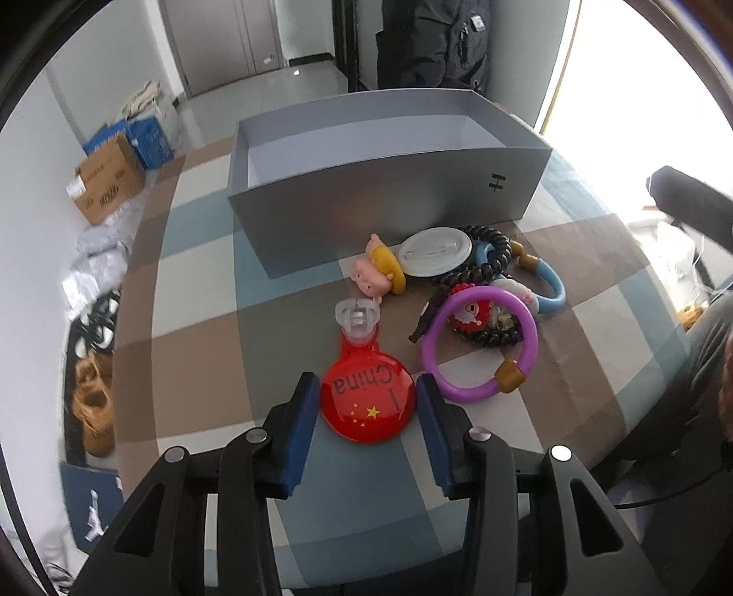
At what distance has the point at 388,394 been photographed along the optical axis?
0.108m

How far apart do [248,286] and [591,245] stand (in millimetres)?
250

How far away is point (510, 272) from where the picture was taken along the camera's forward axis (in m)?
0.155

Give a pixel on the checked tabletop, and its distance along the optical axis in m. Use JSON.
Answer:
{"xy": [202, 349], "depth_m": 0.137}

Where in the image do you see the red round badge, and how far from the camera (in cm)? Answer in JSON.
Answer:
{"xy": [367, 401], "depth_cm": 10.6}

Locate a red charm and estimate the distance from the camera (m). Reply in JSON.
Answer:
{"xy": [470, 317], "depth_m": 0.124}

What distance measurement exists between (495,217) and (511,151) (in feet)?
0.179

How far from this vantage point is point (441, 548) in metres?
0.090

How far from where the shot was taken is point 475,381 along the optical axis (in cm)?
12.7

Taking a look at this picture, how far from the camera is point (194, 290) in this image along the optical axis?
15.4 cm

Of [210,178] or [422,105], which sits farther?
[210,178]

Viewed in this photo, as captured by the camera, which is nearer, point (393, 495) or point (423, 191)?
point (393, 495)

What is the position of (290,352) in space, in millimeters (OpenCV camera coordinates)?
(-37, 20, 136)

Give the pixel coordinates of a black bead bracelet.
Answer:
[495,248]

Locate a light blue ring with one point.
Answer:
(556, 286)

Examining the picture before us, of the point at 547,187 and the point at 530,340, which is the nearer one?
the point at 530,340

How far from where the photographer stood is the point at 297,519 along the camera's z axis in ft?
0.323

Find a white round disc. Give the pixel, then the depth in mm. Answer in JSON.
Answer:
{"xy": [433, 252], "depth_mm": 141}

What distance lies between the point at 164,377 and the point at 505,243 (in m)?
0.204

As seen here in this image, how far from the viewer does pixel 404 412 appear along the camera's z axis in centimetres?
10.6

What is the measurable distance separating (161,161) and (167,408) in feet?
4.293

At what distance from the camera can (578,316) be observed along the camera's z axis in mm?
140

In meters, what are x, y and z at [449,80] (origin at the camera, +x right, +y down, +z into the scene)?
(0.147, -0.408, 0.356)
